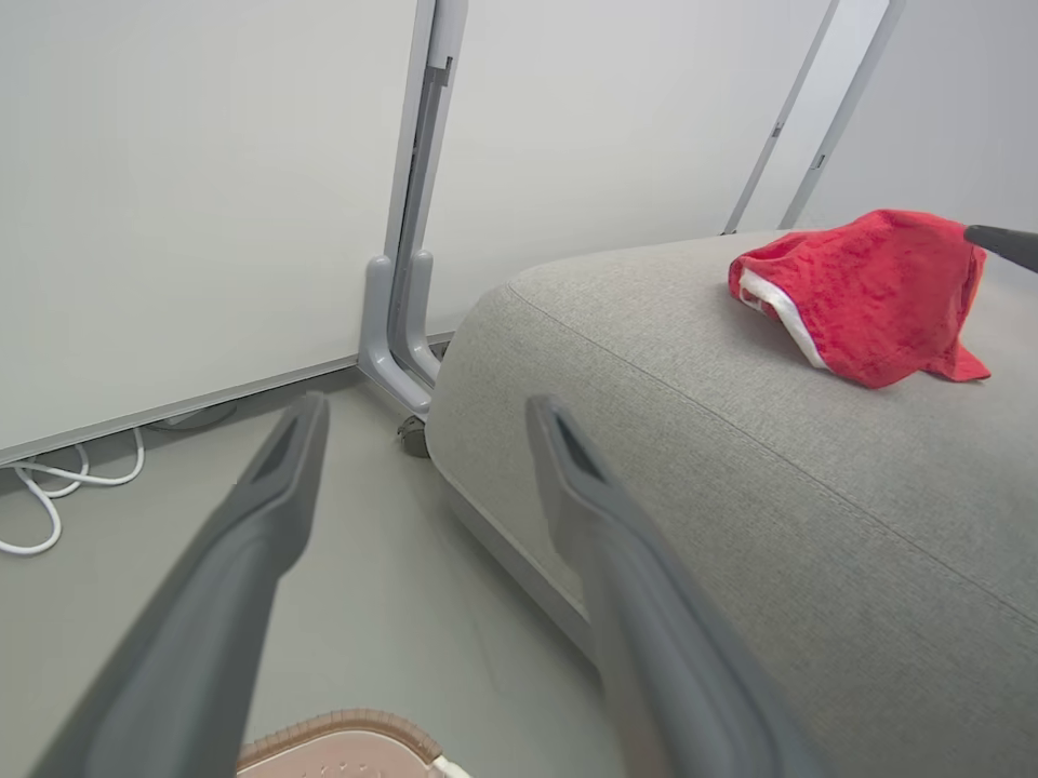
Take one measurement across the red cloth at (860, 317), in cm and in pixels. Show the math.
Physical size ~ 12.3 cm
Endpoints: (853, 222), (866, 386)
Size in the image = sqrt((866 - 853)**2 + (386 - 222)**2) = 165 px
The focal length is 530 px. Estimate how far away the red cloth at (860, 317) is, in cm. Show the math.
Distance from the camera = focal length * physical size / size in the image = 530 * 12.3 / 165 = 39.5 cm
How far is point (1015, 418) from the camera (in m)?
0.38
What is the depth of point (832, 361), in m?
0.38
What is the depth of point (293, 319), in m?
0.72
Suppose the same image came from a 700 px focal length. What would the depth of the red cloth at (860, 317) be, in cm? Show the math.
Distance from the camera = focal length * physical size / size in the image = 700 * 12.3 / 165 = 52.2 cm
